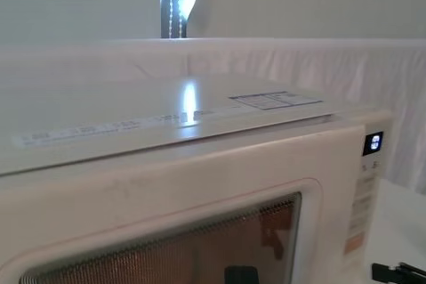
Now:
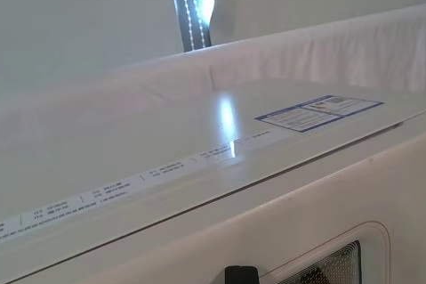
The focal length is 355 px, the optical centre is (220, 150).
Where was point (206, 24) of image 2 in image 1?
[185, 18]
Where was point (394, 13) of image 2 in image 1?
[342, 42]
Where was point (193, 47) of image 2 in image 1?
[170, 35]
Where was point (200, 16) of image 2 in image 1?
[181, 10]
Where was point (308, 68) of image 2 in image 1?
[267, 73]
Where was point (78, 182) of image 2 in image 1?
[98, 116]
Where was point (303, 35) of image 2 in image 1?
[268, 44]
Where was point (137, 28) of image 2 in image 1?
[123, 8]
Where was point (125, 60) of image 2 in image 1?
[108, 35]
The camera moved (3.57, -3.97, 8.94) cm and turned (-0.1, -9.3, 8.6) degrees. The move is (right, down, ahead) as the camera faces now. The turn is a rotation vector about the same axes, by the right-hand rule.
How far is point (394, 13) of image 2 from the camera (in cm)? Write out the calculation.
Match in image 1: (342, 42)
Lens distortion: small
Corrected for the turn = (342, 42) rotated by (0.1, 9.3, -8.6) degrees = (391, 11)
Disparity in x = 391 - 394 = -3 px, too small to triangulate
Depth by eye ≈ 72.6 cm
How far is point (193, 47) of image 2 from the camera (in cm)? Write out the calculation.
Match in image 1: (170, 35)
Lens distortion: small
Corrected for the turn = (170, 35) rotated by (0.1, 9.3, -8.6) degrees = (211, 40)
Disparity in x = 211 - 193 = 18 px
Pixels from centre = 211 - 220 = -9 px
Depth = (focal length · move right - pixels from centre · move ahead) / disparity = (355 · 3.57 - (-9) · 8.94) / 18 = (1267.35 - (-80.46)) / 18 = 1347.81 / 18 = 74.9 cm
